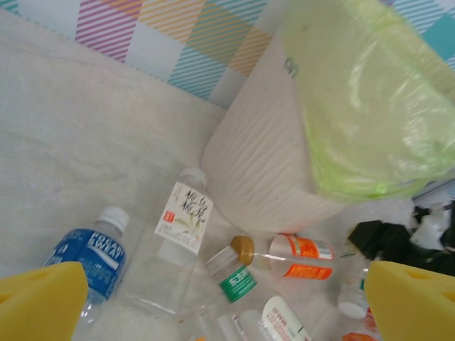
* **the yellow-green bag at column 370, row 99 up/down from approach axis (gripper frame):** 26 mm up
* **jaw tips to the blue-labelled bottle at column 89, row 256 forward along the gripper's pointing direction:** 122 mm
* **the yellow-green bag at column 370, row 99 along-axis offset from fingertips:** 160 mm
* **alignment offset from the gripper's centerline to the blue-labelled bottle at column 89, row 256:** 120 mm left, then 105 mm down
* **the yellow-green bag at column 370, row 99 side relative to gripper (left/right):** right
